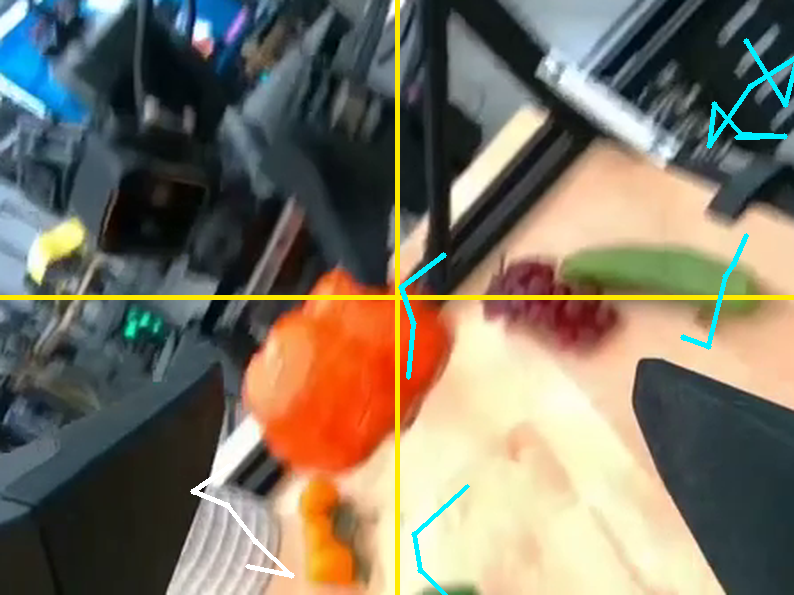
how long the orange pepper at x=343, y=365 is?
Roughly 7.7 cm at its longest.

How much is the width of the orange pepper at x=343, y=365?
About 5.5 cm across.

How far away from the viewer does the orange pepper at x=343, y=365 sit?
Roughly 18.8 cm from the viewpoint.

